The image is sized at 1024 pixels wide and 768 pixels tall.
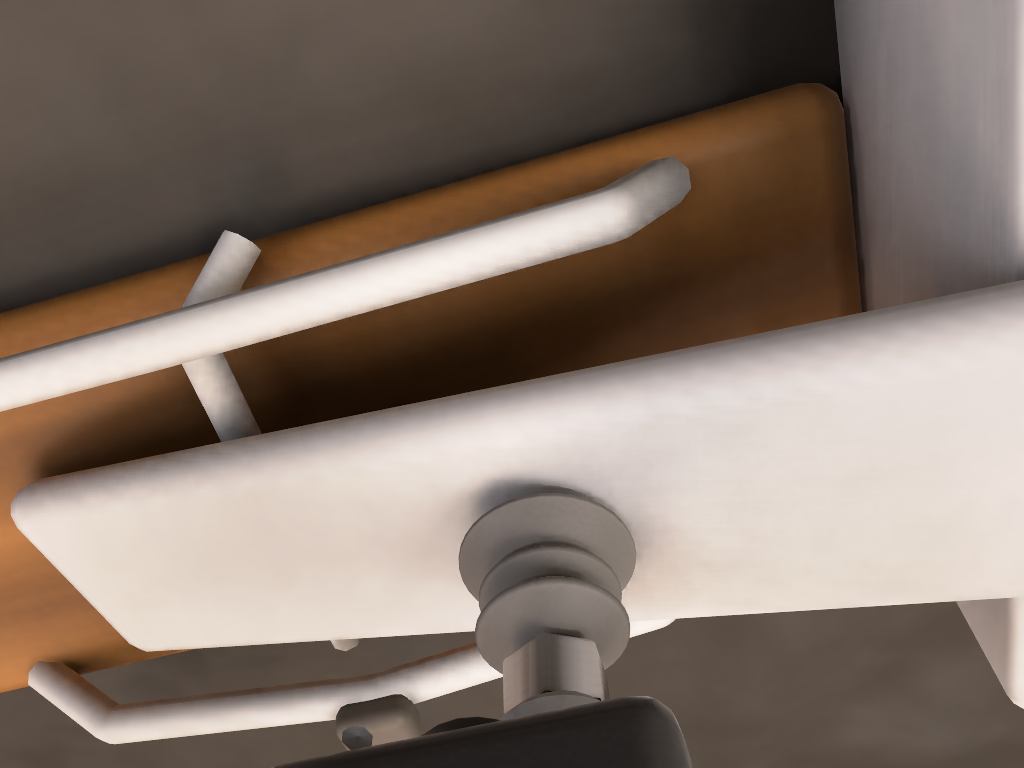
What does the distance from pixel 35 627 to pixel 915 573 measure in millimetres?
182

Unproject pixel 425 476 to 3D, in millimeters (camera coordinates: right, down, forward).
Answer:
(-12, 13, 135)

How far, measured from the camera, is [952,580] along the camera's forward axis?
11.9 cm

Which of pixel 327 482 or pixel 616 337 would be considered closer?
pixel 327 482

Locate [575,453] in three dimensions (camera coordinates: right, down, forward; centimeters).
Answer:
(0.8, 0.9, 12.4)

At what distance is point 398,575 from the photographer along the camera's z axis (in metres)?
0.152

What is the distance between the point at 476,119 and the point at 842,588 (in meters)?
0.093

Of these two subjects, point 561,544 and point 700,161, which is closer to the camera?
point 561,544

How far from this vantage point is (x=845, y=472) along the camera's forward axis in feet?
0.371

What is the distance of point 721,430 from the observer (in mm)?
114

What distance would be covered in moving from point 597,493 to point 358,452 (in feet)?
0.116

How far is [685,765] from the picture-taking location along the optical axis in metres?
0.060

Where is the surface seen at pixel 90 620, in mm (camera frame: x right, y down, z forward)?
(-92, 52, 207)

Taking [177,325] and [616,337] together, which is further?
[616,337]

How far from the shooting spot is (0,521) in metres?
0.190

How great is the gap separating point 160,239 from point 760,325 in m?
0.108

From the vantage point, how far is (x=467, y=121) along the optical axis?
159mm

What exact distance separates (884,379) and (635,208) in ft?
0.152

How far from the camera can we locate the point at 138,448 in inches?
7.12

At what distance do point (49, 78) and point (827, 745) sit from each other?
9.64 inches

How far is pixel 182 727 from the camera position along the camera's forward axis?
0.197 meters
